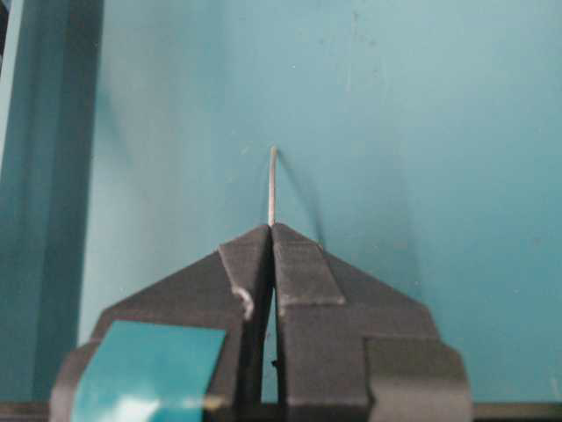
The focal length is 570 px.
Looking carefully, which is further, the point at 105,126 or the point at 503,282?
the point at 105,126

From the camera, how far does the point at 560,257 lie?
18.8 cm

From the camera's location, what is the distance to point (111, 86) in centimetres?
21.8

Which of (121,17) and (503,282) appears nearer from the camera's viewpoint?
(503,282)

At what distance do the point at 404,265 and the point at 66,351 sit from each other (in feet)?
0.375

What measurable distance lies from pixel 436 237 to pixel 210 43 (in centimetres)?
11.3

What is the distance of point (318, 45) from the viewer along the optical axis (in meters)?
0.220

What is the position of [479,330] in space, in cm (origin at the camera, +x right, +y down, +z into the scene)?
(6.4, 3.5, 18.2)

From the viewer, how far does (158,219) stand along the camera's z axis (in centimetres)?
20.0

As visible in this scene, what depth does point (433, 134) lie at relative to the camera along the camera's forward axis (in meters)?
0.205

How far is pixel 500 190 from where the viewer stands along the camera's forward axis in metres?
0.197

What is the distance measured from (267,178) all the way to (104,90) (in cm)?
7.3

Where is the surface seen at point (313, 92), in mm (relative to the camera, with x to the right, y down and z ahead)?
(14, -47, 213)

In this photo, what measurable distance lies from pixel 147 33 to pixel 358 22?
83 mm

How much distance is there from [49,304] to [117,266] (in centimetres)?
2.5

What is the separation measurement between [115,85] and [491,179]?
14.3cm

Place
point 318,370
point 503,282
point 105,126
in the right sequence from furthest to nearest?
point 105,126
point 503,282
point 318,370

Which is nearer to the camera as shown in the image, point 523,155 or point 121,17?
point 523,155

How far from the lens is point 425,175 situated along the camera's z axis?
0.657ft

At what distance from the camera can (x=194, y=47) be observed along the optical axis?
0.730ft

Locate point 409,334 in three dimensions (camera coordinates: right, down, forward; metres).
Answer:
(0.019, 0.016, 0.082)

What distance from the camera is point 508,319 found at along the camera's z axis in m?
0.182

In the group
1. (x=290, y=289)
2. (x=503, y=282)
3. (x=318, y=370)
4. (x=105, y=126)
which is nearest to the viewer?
(x=318, y=370)
